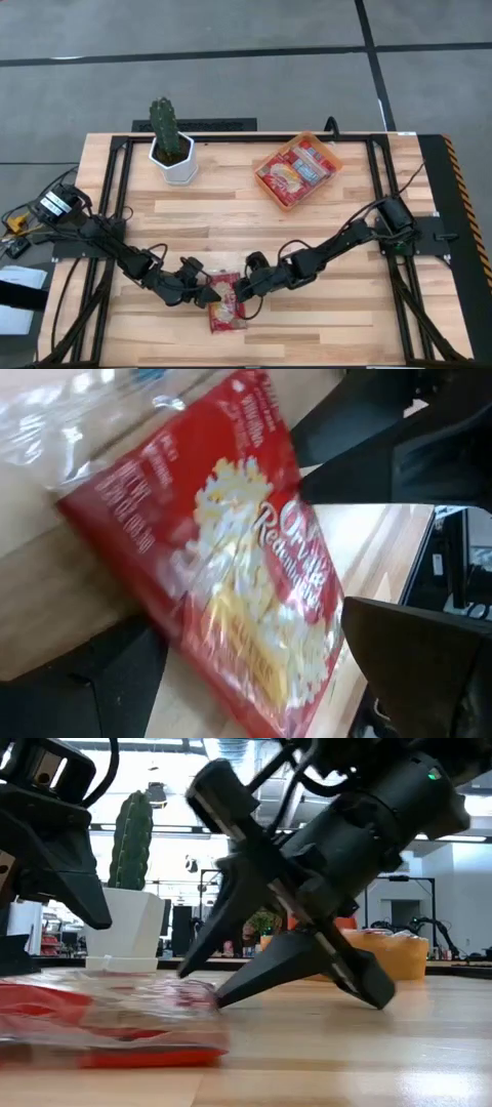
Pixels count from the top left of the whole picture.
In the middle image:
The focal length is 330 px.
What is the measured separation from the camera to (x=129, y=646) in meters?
0.075

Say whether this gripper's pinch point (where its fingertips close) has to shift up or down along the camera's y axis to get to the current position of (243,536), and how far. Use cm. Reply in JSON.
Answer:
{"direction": "up", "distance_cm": 2.6}

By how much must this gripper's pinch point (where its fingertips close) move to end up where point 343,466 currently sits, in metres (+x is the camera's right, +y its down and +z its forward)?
(0.036, -0.054, 0.024)

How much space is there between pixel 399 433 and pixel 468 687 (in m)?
0.098

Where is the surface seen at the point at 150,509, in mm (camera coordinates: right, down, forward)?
(-26, -12, 90)

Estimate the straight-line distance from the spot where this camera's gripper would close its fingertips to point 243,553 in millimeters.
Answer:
22

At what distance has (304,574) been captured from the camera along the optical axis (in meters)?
0.145

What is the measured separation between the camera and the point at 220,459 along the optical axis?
0.354 ft

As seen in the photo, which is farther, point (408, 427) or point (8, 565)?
point (408, 427)

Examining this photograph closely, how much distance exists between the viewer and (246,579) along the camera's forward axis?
0.119 meters

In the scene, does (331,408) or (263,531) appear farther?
(331,408)

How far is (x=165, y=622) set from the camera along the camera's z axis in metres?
0.092

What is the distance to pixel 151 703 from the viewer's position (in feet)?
0.281

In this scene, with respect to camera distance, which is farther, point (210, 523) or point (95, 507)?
point (210, 523)

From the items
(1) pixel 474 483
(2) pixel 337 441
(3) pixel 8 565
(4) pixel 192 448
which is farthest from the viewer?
(2) pixel 337 441

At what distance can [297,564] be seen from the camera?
14.1cm

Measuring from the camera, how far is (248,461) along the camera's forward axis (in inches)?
4.63

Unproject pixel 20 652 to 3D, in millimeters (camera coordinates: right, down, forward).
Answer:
(-59, 26, 81)

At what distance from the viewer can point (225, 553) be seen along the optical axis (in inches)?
4.36

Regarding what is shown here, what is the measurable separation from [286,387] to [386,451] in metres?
0.065

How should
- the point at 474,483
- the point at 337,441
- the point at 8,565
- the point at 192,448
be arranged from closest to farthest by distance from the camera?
the point at 8,565 < the point at 192,448 < the point at 474,483 < the point at 337,441

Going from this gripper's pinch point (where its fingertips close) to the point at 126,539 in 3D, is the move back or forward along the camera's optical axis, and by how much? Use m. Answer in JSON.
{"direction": "back", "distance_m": 0.025}

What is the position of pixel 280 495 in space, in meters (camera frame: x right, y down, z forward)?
(0.013, -0.023, 0.131)

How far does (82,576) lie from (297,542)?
0.277ft

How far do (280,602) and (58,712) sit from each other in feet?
0.309

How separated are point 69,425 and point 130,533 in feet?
0.114

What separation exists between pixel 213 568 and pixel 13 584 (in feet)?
0.182
